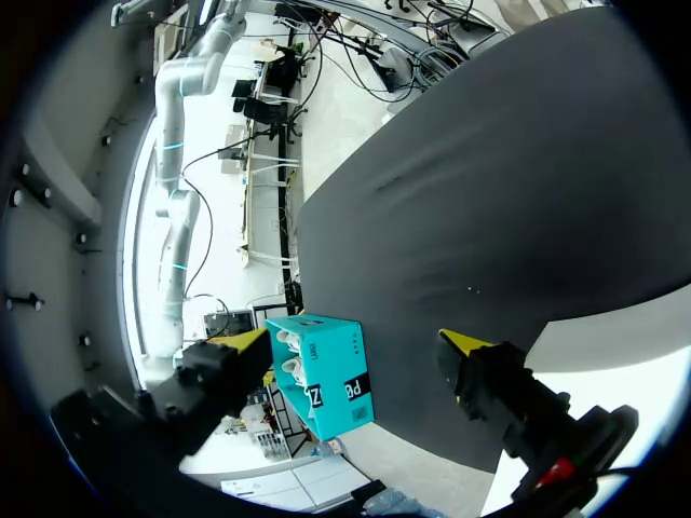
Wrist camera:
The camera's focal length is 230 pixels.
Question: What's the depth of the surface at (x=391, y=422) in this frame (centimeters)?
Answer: 42.7

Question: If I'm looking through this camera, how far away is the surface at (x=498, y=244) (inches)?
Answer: 9.9

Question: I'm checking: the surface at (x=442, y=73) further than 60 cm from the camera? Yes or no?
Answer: Yes

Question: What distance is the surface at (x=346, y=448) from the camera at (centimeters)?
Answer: 226.5

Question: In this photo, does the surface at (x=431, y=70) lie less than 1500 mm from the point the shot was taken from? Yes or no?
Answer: Yes

